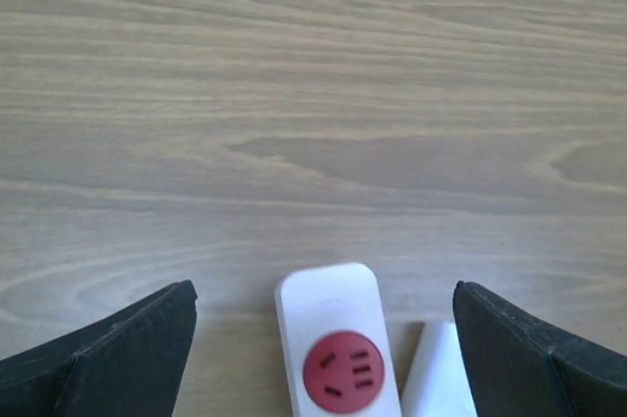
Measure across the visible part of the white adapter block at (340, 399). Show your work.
Actual span ~ 4.6 cm
Opposite edges: (293, 407), (395, 390)
Apparent span = sqrt((395 - 293)**2 + (407 - 390)**2) = 103 px
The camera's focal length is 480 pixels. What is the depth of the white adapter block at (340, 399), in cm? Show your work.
Distance from the camera = focal length * actual span / apparent span = 480 * 4.6 / 103 = 21.4 cm
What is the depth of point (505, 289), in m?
0.263
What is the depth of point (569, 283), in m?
0.273
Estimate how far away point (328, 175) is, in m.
0.253
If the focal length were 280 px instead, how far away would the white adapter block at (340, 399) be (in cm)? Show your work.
Distance from the camera = focal length * actual span / apparent span = 280 * 4.6 / 103 = 12.5 cm
